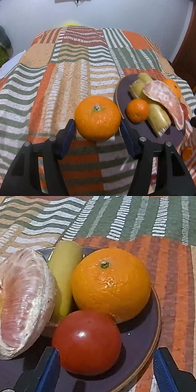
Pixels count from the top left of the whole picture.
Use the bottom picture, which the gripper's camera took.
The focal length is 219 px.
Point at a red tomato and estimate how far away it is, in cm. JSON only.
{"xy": [87, 342], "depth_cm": 13.6}
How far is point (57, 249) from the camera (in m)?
0.221
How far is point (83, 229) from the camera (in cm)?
31.8
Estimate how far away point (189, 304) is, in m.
0.193
